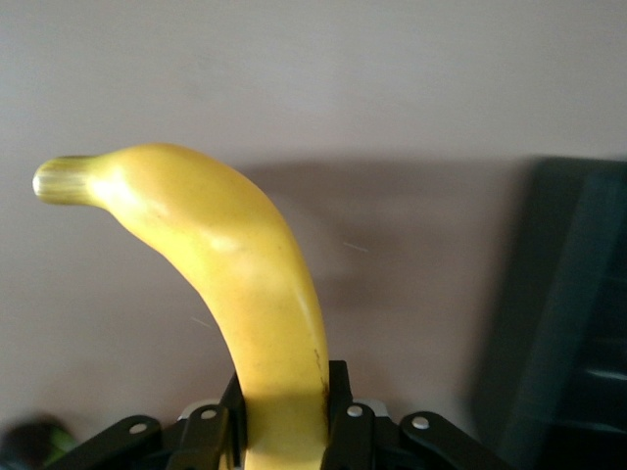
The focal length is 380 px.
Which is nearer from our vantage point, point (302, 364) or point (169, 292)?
point (302, 364)

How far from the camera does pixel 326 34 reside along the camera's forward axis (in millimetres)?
243

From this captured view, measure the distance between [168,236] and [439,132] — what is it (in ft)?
0.681

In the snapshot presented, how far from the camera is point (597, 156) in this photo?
257 millimetres

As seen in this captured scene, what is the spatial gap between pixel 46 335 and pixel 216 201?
0.322 meters

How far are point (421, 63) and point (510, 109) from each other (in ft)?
0.220

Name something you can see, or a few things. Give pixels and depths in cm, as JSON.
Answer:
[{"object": "yellow fruit", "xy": [245, 293], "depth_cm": 11.5}]

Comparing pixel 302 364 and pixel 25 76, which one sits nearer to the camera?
pixel 302 364

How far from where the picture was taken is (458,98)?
25.1 cm

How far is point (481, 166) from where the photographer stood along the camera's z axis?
0.866 feet

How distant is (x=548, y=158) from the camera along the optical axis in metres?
0.260

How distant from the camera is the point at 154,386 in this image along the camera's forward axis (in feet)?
1.135

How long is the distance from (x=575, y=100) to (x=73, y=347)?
0.439 metres

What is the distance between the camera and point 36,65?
0.853 ft

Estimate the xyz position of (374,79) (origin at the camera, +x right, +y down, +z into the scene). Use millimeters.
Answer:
(38, -105, 250)

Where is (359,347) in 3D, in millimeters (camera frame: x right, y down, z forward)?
(36, 90, 318)

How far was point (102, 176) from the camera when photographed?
11.5 centimetres

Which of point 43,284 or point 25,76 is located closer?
point 25,76
